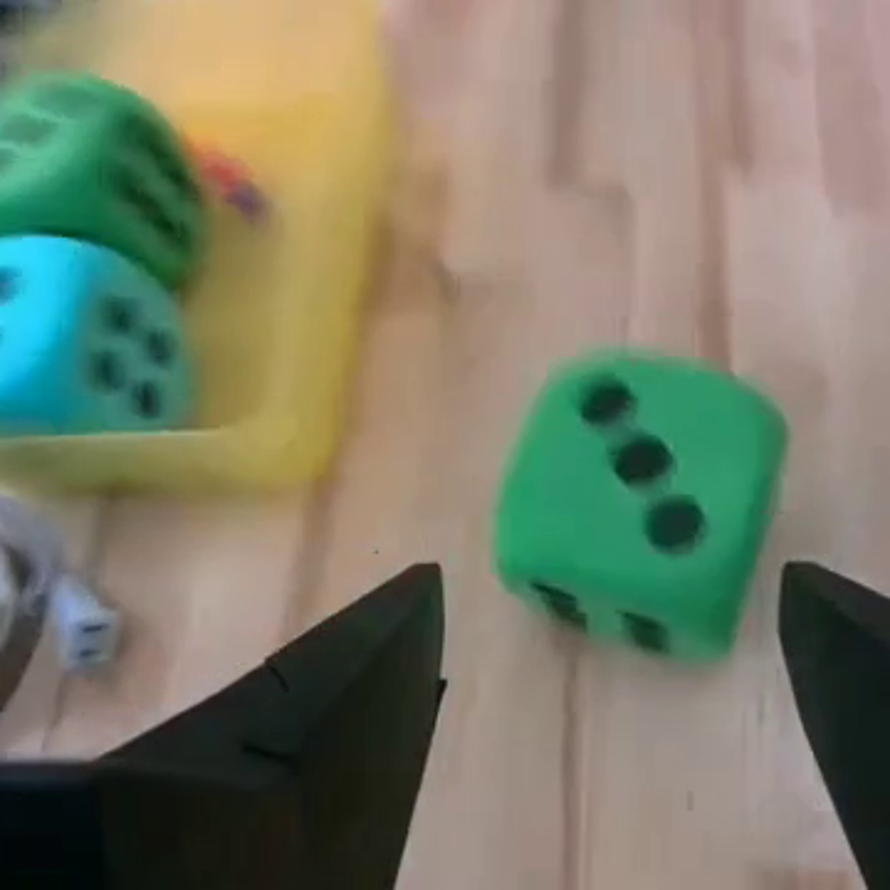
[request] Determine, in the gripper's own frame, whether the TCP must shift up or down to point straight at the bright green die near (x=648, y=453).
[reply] Down.
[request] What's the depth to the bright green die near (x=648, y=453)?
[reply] ~233mm.
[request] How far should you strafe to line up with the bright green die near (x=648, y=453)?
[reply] Right by 20mm.
